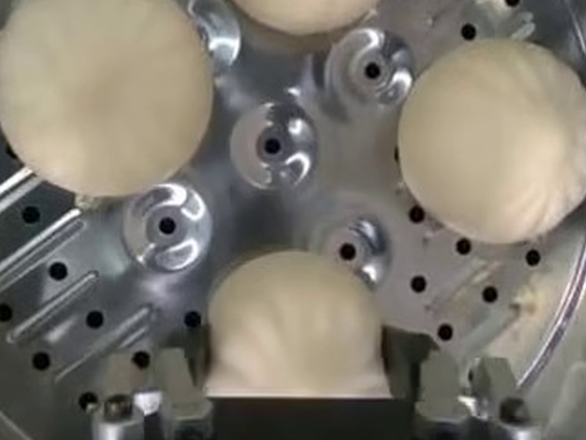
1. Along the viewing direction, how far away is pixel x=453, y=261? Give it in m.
0.238
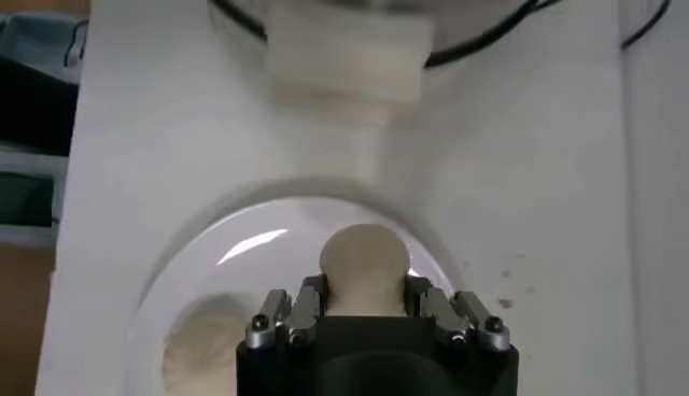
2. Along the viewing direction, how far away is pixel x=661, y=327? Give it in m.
0.390
